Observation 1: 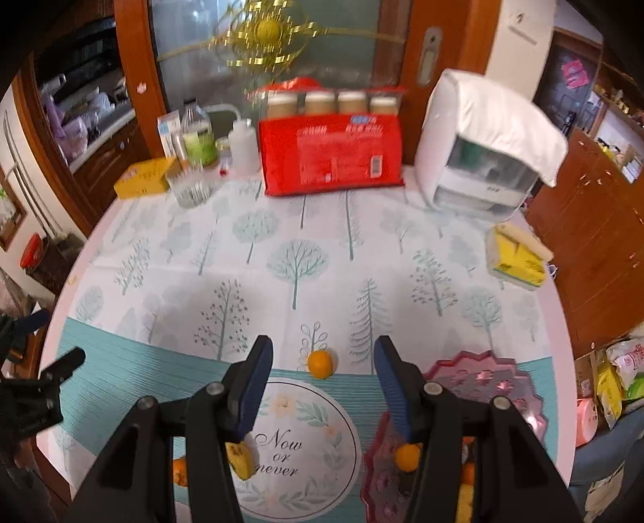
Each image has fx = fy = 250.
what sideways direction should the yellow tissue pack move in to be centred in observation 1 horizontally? right
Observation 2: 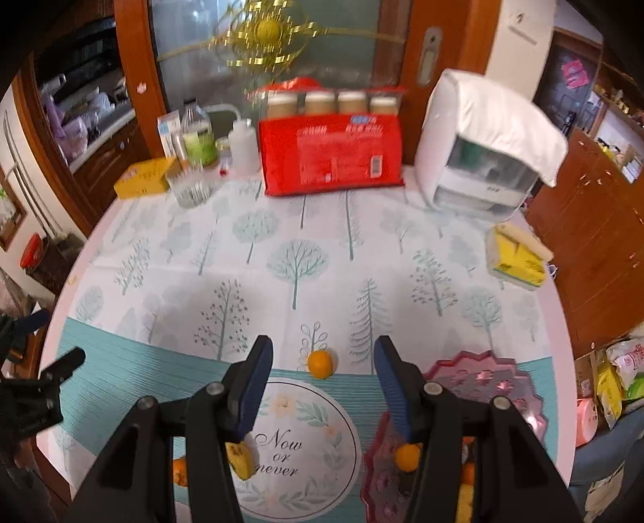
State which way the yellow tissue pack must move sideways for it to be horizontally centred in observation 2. right
